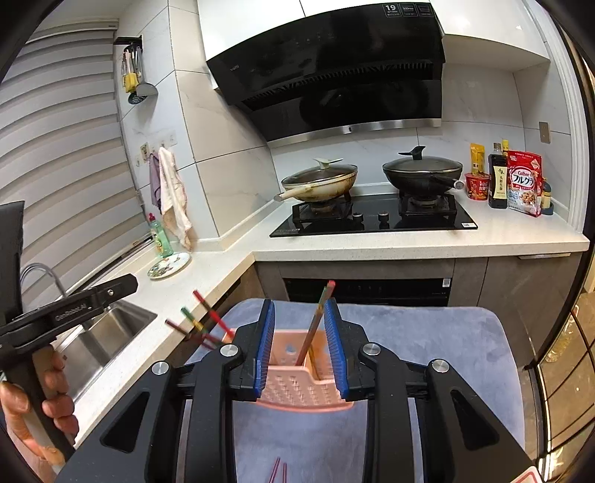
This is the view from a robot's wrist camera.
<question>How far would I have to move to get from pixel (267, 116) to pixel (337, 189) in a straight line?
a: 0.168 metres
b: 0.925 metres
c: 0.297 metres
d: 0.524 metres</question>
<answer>d</answer>
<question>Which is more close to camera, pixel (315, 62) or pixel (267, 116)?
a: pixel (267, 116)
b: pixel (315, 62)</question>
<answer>b</answer>
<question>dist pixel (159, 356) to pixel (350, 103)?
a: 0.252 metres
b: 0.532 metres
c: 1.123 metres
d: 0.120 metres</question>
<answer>c</answer>
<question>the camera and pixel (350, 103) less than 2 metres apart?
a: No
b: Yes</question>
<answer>b</answer>
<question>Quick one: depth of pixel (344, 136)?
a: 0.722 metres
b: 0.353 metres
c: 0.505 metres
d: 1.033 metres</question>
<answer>d</answer>
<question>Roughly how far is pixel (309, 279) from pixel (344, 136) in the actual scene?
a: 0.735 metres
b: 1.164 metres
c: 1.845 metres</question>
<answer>a</answer>
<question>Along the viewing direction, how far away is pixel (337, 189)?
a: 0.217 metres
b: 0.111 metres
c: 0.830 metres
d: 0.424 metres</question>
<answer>c</answer>
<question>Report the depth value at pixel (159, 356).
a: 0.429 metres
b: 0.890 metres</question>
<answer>a</answer>
